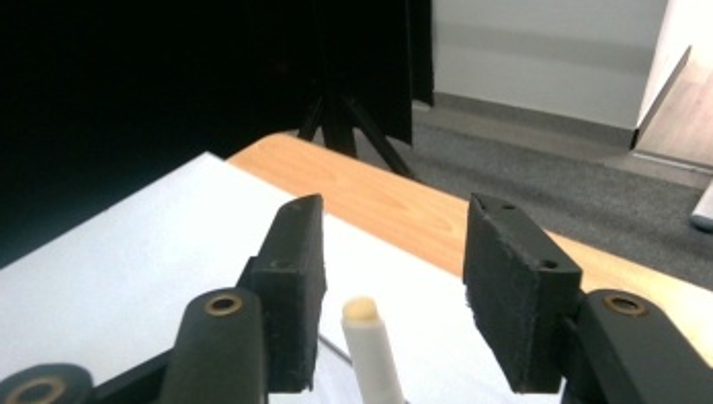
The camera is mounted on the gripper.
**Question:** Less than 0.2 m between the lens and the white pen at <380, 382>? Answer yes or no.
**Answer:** yes

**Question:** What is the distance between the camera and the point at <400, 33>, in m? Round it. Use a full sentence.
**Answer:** The point at <400, 33> sits 1.18 m from the camera.

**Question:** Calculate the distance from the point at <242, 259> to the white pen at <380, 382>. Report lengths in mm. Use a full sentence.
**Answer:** The point at <242, 259> and the white pen at <380, 382> sit about 250 mm from each other.

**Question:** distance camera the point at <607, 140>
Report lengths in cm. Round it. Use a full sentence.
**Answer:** The range from the camera to the point at <607, 140> is 148 cm.

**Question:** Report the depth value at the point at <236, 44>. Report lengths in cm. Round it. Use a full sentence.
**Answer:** In camera coordinates, the point at <236, 44> has a depth of 106 cm.

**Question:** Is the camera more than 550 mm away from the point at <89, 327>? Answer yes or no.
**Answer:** no

